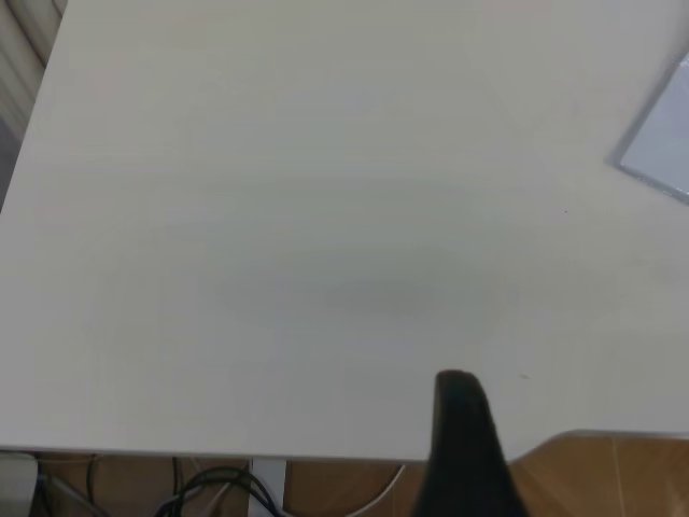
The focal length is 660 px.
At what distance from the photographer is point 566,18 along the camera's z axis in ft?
1.973

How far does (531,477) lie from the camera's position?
47.10 inches

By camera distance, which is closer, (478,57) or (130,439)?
(130,439)

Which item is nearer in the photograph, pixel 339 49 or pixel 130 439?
pixel 130 439

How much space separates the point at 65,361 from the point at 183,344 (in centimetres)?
8.5

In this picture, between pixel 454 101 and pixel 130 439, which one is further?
pixel 454 101

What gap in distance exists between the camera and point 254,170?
54.7 centimetres

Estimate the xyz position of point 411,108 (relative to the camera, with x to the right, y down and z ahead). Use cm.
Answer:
(5.1, -13.6, 56.8)

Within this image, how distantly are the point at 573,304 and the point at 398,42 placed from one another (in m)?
0.281

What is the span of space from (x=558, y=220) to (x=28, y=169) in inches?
17.07

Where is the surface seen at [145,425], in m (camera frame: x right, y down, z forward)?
(-0.144, 0.112, 0.463)

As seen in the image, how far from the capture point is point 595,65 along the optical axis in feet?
1.900

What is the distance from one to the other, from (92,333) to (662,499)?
1073mm

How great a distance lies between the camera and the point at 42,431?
18.24 inches

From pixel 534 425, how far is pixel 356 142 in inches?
10.44

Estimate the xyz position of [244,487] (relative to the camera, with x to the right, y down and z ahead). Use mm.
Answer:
(-186, 386, 1156)

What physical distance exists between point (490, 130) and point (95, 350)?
1.174 ft

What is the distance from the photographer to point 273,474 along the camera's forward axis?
1.167 m

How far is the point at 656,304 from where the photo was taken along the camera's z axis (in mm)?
490

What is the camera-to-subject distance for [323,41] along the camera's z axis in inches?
23.61

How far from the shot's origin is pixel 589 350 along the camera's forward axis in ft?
1.565
